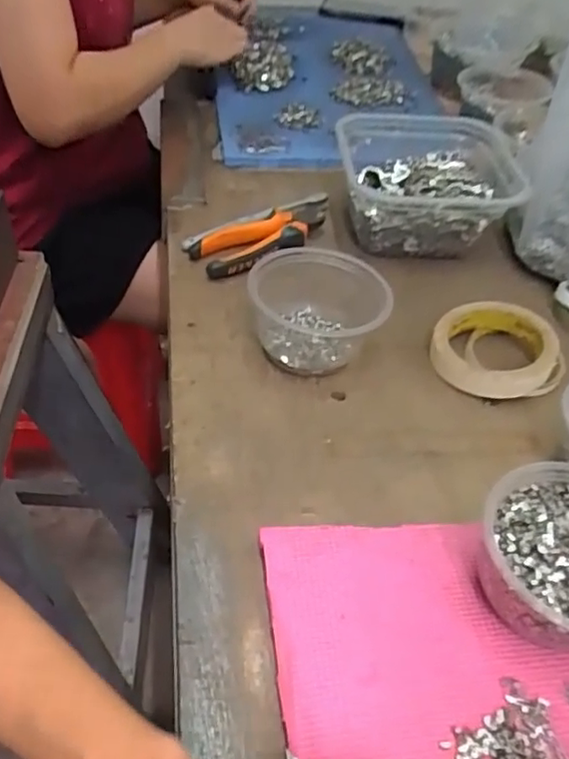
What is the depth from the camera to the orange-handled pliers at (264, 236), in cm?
63.5
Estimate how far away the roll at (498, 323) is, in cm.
53.9
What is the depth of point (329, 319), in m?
0.509
